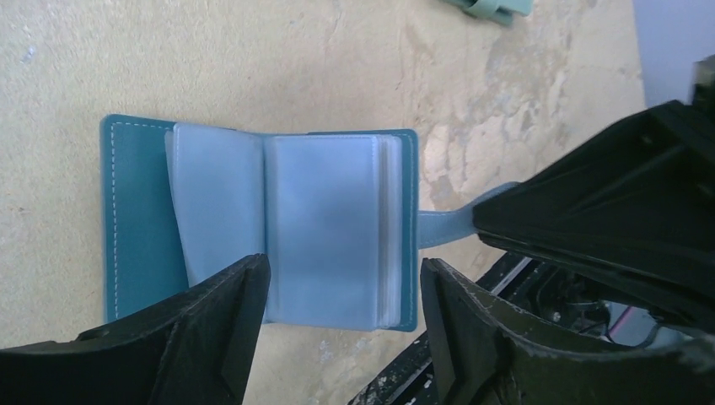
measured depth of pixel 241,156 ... 16.5 cm
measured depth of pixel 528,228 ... 15.3 cm
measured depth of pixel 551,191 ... 15.6 cm
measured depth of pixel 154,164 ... 15.7 cm
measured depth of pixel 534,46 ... 33.6 cm
